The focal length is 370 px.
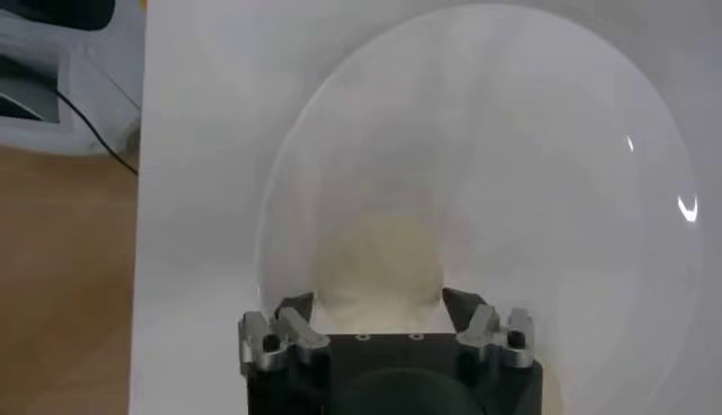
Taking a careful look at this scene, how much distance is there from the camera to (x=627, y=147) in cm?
25.9

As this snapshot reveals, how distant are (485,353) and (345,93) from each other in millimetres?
157

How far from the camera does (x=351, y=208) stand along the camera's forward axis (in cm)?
23.5

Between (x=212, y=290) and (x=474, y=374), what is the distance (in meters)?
0.162

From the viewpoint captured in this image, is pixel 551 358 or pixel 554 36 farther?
pixel 551 358

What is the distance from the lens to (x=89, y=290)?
91.4 centimetres

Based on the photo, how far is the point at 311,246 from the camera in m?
0.230

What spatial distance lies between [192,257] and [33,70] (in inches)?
27.49

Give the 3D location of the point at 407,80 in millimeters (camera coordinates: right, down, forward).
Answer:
(27, -82, 227)

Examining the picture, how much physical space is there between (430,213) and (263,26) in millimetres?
156

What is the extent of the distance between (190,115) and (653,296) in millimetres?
351

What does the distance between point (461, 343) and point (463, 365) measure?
0.033 ft

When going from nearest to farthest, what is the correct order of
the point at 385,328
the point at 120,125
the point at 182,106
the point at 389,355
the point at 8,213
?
the point at 389,355 < the point at 182,106 < the point at 385,328 < the point at 120,125 < the point at 8,213

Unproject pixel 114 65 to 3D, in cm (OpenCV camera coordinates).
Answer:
(-45.0, -26.8, 66.4)

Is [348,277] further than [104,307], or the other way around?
[104,307]

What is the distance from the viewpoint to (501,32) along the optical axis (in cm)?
22.8

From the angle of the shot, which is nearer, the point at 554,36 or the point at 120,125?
the point at 554,36

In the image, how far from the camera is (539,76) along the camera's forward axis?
0.795 ft

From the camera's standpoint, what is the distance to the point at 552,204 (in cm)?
26.1

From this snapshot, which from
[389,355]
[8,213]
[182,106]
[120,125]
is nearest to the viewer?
[389,355]

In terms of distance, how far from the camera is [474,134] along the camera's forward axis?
0.246m

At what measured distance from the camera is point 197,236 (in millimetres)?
226

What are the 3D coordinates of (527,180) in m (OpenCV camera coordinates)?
(0.113, -0.023, 0.256)
